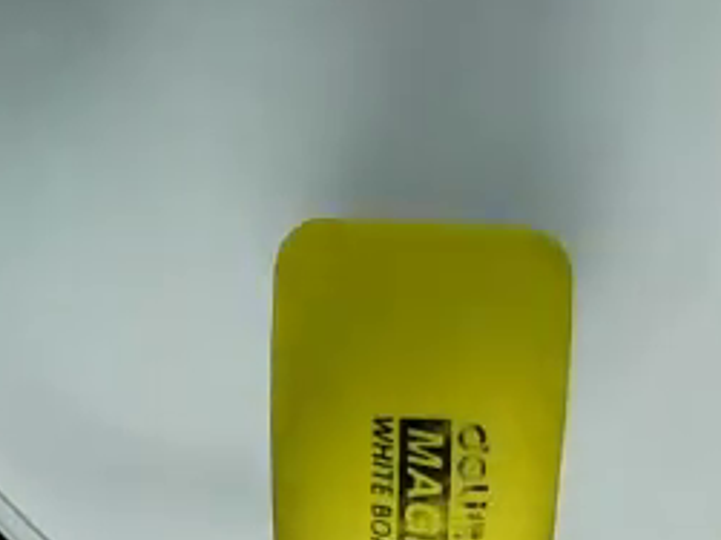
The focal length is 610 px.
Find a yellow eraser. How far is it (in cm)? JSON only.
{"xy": [423, 334], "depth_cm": 8.8}
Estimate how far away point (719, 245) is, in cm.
22.5
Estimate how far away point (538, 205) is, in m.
0.223
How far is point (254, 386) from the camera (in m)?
0.223
